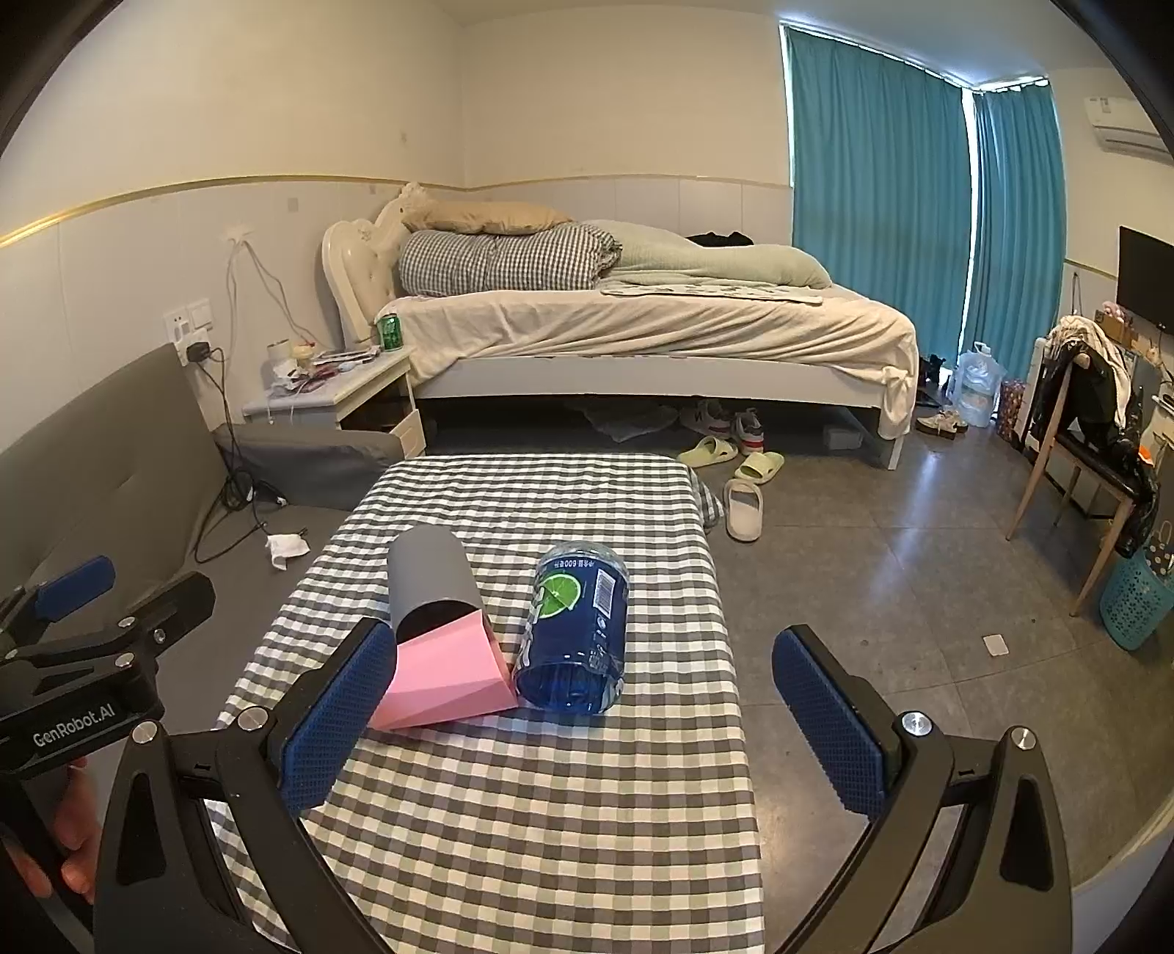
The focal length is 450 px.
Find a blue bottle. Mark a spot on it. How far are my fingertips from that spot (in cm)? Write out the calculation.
Where the fingertips would meet: pixel (589, 618), depth: about 12.9 cm
Blue bottle: pixel (579, 630), depth: about 26.4 cm
Ahead = object depth - fingertip depth = 26.4 - 12.9 = 13.5 cm
Right of the fingertips: about -0.5 cm
Down from the fingertips: about 4.6 cm
Straight-line distance = sqrt(ahead^2 + right^2 + down^2) = sqrt(13.5^2 + (-0.5)^2 + 4.6^2) = 14.3 cm
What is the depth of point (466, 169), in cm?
236.2
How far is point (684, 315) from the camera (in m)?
1.352
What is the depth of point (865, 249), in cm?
232.1
